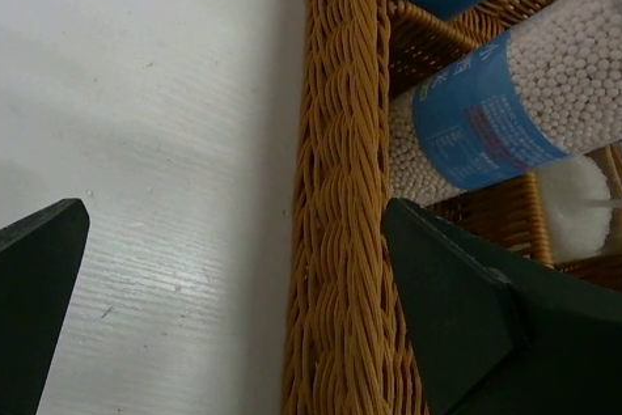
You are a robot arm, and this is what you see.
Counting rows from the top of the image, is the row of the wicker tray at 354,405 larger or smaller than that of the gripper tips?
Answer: Larger.
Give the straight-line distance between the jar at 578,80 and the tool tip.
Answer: 5.1 in.
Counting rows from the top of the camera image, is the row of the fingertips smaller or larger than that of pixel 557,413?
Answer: Smaller.
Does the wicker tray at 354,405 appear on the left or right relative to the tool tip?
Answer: Right.
